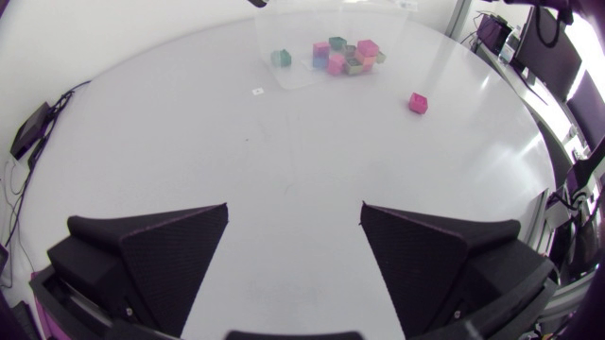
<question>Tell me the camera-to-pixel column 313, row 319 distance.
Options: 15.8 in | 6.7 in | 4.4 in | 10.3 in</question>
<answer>6.7 in</answer>
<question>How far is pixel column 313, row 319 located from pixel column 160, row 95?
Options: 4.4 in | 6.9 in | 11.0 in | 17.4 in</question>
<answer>17.4 in</answer>
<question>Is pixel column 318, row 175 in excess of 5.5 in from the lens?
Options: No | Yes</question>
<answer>Yes</answer>
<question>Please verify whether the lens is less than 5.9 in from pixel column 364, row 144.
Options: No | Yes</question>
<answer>No</answer>
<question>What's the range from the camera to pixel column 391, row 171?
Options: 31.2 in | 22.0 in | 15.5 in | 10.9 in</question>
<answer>10.9 in</answer>
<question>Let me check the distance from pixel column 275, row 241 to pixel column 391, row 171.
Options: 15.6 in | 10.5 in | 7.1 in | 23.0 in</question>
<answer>7.1 in</answer>
